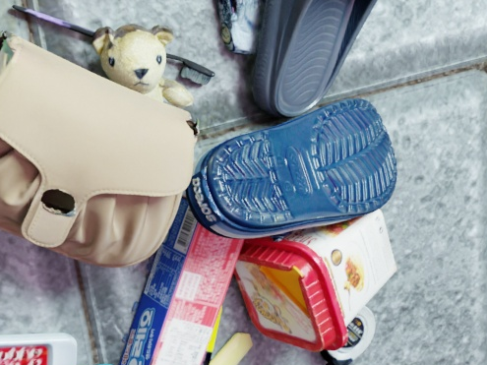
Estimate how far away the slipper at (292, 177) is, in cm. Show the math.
Edges: (192, 211), (392, 145)
True size across the view ≈ 18.7 cm
Apparent size = √((392 - 192)² + (211 - 145)²) = 211 px
Focal length ≈ 900 px
Depth = focal length · true size / apparent size = 900 · 18.7 / 211 = 79.8 cm
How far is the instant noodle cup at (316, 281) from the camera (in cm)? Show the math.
Edges: (244, 301), (397, 266)
True size across the view ≈ 14.9 cm
Apparent size = √((397 - 244)² + (301 - 266)²) = 157 px
Depth = focal length · true size / apparent size = 900 · 14.9 / 157 = 85.4 cm
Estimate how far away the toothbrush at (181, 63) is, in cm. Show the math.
Edges: (17, 5), (210, 80)
True size across the view ≈ 17.1 cm
Apparent size = √((210 - 17)² + (80 - 5)²) = 207 px
Depth = focal length · true size / apparent size = 900 · 17.1 / 207 = 74.3 cm
